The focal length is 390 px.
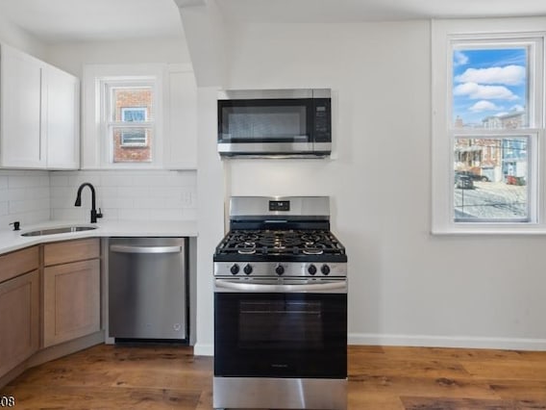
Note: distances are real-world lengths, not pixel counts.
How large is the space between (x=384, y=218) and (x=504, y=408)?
133 centimetres

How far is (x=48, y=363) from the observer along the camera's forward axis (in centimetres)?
257

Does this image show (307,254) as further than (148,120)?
No

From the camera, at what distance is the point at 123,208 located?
334 centimetres

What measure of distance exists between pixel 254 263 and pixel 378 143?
142 centimetres

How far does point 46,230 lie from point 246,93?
185cm

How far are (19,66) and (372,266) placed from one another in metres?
2.83

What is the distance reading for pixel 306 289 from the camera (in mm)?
1995

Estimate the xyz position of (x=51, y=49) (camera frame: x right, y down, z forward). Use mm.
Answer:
(-1905, -1335, 3322)

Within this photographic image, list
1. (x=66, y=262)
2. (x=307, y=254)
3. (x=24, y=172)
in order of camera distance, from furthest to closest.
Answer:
(x=24, y=172)
(x=66, y=262)
(x=307, y=254)

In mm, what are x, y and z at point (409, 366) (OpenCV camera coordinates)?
(904, 1063, 2569)

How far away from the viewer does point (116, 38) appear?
3.25 metres

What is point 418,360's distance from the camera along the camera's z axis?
2654 mm

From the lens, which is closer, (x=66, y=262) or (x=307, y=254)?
(x=307, y=254)

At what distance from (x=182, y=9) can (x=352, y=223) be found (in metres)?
1.82

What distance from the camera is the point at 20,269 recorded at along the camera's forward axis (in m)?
2.28

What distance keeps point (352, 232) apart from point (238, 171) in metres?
0.96

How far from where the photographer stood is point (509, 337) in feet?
9.28

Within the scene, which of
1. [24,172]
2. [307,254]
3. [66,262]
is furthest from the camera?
[24,172]

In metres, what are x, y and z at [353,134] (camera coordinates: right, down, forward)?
(0.59, -0.52, 2.86)

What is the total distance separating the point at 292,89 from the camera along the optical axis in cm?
283

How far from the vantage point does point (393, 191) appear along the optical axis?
286cm
